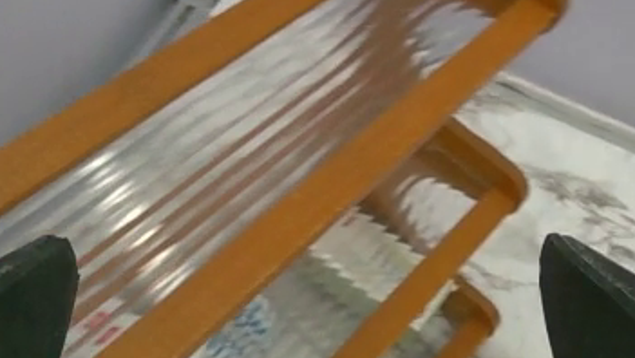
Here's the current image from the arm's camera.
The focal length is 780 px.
Next: the point at [46, 167] or the point at [483, 183], which is closer to the camera? -> point at [46, 167]
Is the point at [205, 46] more remote from the camera than the point at [293, 290]? -> No.
Is the point at [514, 100] more than 19 inches from where the picture was taken? -> Yes.
Compute the depth of the point at [380, 42] in camera coordinates. Use inches. Roughly is fine. Just the number. -> 15
At what distance from the camera does the point at [333, 266] appear, in inches? Roughly is fine. Just the number. -> 22
